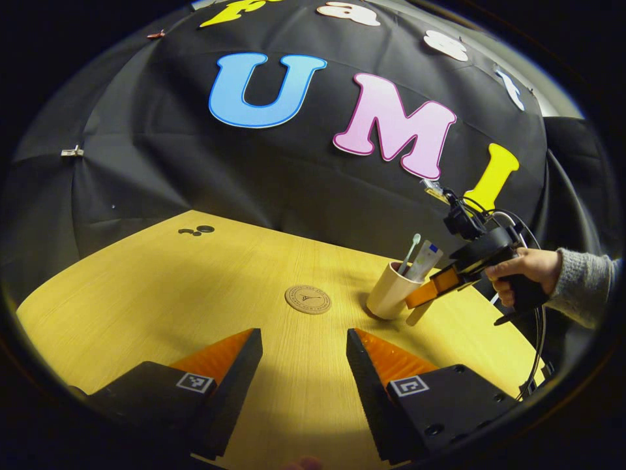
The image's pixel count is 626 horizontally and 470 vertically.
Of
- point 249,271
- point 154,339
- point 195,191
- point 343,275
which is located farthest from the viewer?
point 195,191

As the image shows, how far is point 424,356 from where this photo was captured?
0.26 meters

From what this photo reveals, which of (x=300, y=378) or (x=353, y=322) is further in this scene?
(x=353, y=322)

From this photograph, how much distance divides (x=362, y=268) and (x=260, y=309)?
0.35 meters

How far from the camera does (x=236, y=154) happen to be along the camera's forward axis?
0.55 meters

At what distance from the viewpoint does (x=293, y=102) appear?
1.521 ft

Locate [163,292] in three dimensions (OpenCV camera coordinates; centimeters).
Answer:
(-24.0, 10.5, 26.3)

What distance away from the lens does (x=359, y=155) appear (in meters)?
0.55

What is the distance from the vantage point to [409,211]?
0.63 meters

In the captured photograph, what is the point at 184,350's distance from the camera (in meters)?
0.18

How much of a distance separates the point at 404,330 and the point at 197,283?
15.51 inches

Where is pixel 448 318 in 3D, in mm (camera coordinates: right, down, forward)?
(334, 229, 393)

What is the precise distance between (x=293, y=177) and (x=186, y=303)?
472 mm

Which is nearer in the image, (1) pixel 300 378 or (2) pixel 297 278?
(1) pixel 300 378

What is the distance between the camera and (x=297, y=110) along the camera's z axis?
47.7cm

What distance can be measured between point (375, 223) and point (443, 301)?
1.137 ft

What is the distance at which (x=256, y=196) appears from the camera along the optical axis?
636mm
